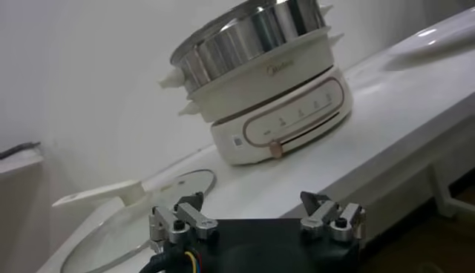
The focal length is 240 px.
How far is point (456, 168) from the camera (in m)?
1.07
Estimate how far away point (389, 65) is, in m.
0.63
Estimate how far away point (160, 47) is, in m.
0.79
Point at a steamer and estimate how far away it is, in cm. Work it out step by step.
Location: (252, 33)
Edges: (224, 13), (300, 145)
Apparent size = sqrt((300 - 224)^2 + (145 - 13)^2) = 152 px
True size ≈ 22.2 cm
Depth = focal length * true size / apparent size = 240 * 22.2 / 152 = 35.1 cm
